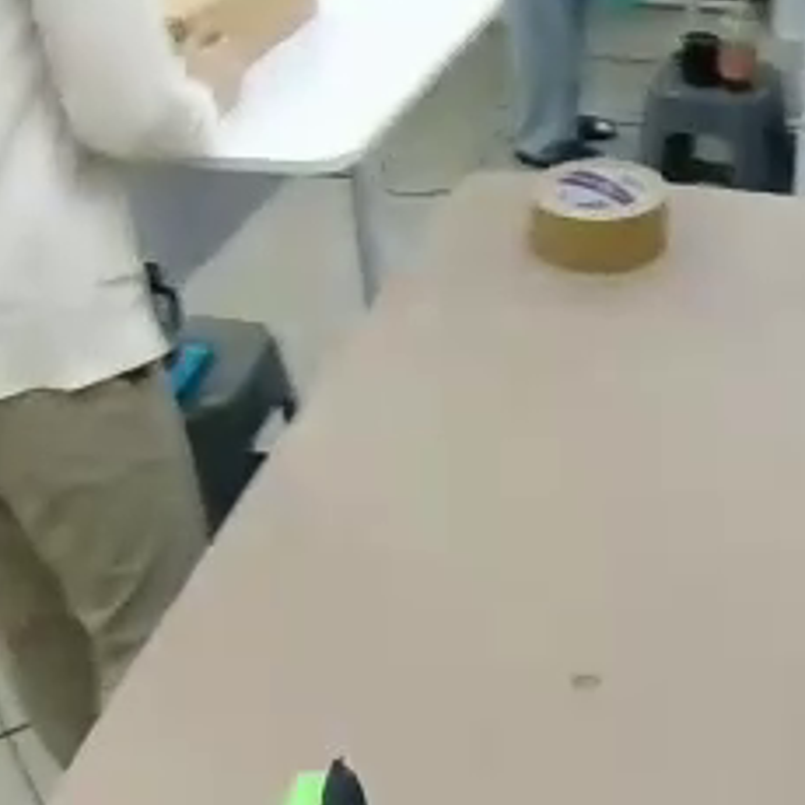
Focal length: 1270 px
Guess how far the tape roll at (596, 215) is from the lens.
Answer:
about 96.9 centimetres
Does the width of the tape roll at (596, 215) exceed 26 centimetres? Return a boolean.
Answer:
false
